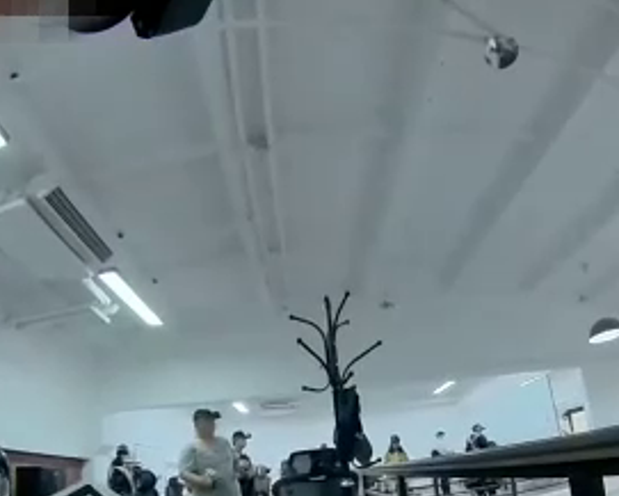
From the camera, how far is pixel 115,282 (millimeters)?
The camera is 3503 mm from pixel 115,282.

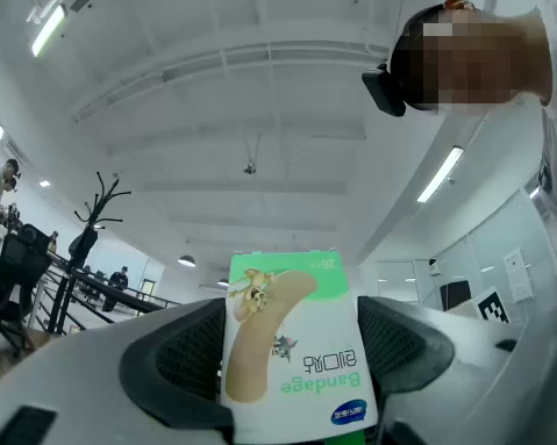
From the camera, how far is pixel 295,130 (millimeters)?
The camera is 2909 mm from pixel 295,130.

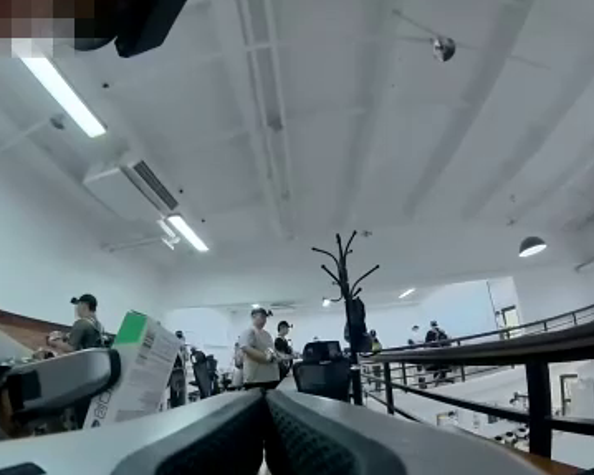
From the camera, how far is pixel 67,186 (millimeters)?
The camera is 2951 mm from pixel 67,186.

